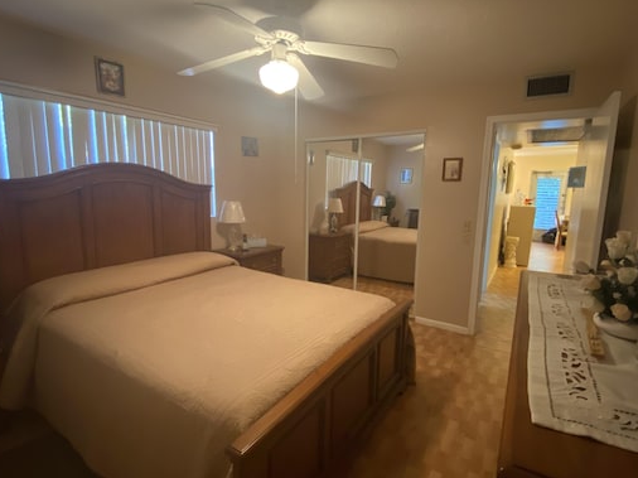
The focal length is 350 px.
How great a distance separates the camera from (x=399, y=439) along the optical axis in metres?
1.90

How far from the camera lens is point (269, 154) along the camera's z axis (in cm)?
391

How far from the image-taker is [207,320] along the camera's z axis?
1.76 meters

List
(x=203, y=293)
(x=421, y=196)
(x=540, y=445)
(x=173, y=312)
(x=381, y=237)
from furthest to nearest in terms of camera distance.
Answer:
(x=381, y=237)
(x=421, y=196)
(x=203, y=293)
(x=173, y=312)
(x=540, y=445)

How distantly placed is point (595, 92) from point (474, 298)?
1783mm

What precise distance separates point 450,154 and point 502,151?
1.67 meters

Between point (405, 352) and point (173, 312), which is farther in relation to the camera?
point (405, 352)

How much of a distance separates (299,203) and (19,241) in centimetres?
251

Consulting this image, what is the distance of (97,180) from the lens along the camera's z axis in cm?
246

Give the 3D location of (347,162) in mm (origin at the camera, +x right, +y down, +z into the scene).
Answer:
(307, -822, 3746)

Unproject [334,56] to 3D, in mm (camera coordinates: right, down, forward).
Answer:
(83, -941, 1805)

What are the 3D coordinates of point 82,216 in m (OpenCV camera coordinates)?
(-1.59, -0.15, 2.40)

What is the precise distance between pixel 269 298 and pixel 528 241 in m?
5.29

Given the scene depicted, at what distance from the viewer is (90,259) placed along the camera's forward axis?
8.05 ft

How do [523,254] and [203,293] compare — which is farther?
[523,254]

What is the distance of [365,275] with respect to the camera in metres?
4.40

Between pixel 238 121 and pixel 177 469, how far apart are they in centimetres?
305

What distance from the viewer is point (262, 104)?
3711 millimetres

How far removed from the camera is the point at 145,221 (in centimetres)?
274

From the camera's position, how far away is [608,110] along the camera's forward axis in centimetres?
203

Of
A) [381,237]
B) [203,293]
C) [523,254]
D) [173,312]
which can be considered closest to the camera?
[173,312]

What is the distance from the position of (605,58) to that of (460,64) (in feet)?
3.06
